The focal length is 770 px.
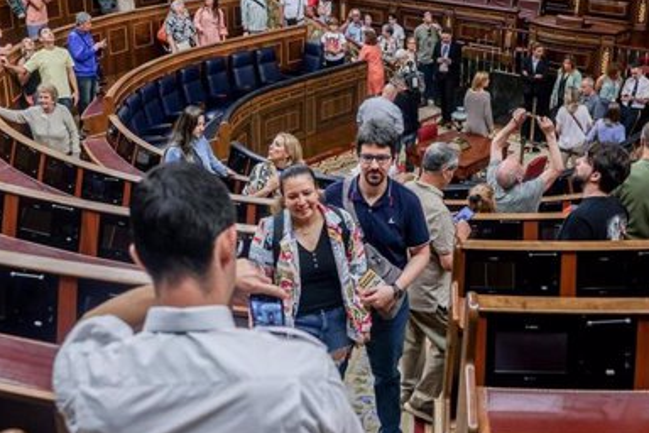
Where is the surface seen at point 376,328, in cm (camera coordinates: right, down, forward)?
(17, 37, 259)

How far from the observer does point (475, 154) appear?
7841mm

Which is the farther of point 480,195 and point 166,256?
point 480,195

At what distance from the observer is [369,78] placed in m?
8.46

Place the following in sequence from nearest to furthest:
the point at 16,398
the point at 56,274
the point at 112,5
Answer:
the point at 16,398
the point at 56,274
the point at 112,5

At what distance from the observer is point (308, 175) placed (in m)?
2.20

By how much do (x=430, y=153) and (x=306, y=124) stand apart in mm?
5733

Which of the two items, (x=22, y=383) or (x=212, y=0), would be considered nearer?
(x=22, y=383)

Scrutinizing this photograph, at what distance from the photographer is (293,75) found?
30.0 feet

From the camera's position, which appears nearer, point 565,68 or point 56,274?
point 56,274

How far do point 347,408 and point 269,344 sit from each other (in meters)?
0.16

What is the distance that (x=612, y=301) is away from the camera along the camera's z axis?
2190 millimetres

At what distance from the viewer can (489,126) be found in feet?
26.2

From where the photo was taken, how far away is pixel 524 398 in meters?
2.06

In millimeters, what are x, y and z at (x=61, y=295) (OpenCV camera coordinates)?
(-814, 242, 2404)

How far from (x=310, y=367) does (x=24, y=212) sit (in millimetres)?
2808

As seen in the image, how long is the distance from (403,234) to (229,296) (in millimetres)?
1496

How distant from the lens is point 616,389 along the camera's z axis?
85.4 inches

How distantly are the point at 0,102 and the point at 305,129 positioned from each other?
3.29 metres

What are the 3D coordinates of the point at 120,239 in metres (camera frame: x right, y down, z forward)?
(-0.88, 0.10, 3.33)

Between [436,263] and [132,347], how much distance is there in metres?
1.98

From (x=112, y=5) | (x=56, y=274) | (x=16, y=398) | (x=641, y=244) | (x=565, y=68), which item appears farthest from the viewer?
(x=112, y=5)

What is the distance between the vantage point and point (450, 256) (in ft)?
9.30
